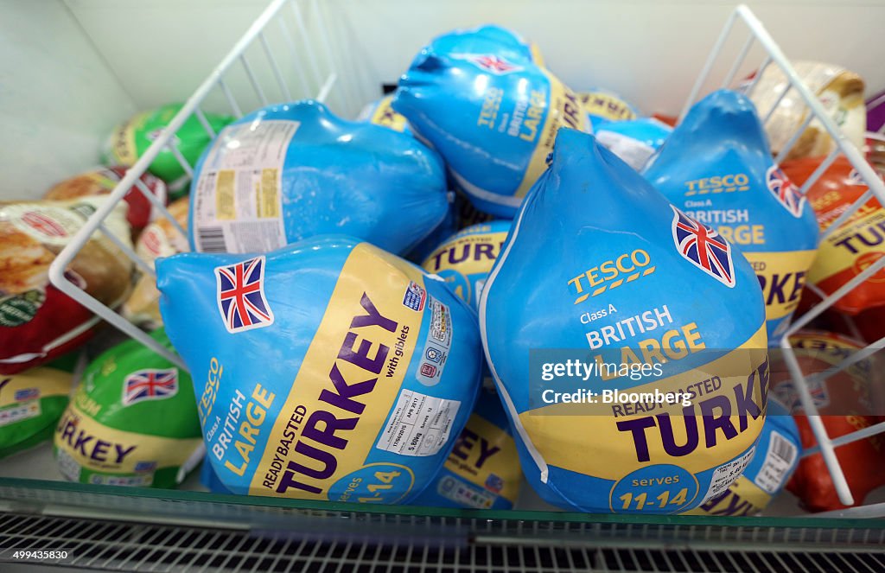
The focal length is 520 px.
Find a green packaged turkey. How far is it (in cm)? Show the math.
Location: (131, 422)
Endpoints: (85, 481), (170, 344)
Size in the image = sqrt((170 - 85)**2 + (481 - 344)**2) = 161 px
True size ~ 20.1 cm
Distance from the camera = focal length * true size / size in the image = 520 * 20.1 / 161 = 64.9 cm
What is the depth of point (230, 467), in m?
0.502
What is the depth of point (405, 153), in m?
0.662
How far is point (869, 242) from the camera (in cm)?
63.8
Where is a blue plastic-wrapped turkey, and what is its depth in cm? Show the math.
Location: (622, 342)
Endpoints: (563, 130), (670, 512)
Size in the image = sqrt((670 - 563)**2 + (512 - 130)**2) = 397 px
True size ~ 34.8 cm
Distance from the camera = focal length * true size / size in the image = 520 * 34.8 / 397 = 45.6 cm
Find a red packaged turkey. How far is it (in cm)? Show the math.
Location: (106, 186)
Endpoints: (57, 183), (164, 202)
Size in the image = sqrt((164 - 57)**2 + (202 - 183)**2) = 109 px
True size ~ 18.3 cm
Distance from the camera = focal length * true size / size in the image = 520 * 18.3 / 109 = 87.3 cm
